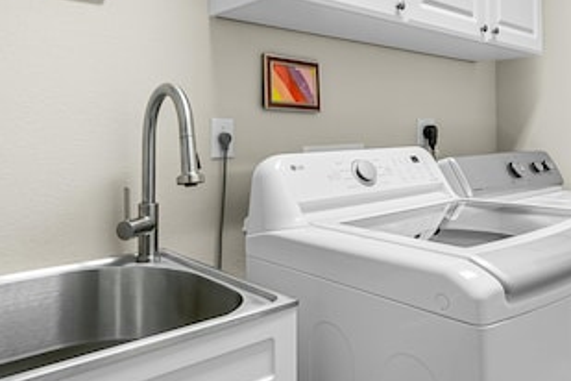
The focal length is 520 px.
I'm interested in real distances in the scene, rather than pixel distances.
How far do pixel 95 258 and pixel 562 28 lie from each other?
7.11 feet

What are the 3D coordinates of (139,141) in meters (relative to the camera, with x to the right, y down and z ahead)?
(-0.38, -0.14, 1.43)

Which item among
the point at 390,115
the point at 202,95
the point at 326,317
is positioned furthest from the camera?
the point at 390,115

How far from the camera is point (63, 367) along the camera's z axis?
0.76 m

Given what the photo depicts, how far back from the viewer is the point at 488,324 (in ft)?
2.84

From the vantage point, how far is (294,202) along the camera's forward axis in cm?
138

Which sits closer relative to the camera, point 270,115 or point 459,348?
point 459,348

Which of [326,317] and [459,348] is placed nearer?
[459,348]

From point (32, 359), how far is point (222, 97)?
808 millimetres

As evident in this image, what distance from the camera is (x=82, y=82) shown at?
1.33m

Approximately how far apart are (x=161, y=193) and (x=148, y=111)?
27 cm

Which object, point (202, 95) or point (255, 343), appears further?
point (202, 95)

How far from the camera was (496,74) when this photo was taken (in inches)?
100

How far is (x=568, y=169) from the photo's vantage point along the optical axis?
7.53ft

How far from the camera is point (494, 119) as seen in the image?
2.57 metres

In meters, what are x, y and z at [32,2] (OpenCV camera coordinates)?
(-0.59, -0.45, 1.24)

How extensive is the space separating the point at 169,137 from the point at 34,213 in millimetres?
373

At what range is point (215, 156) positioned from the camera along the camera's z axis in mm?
1574

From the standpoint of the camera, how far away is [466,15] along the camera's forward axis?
5.84 feet

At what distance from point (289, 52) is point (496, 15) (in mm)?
867

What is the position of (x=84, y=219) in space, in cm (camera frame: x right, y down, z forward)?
(-49, 6, 136)

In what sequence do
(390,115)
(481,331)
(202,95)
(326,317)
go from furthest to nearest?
(390,115)
(202,95)
(326,317)
(481,331)

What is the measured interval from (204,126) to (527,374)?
1049 millimetres
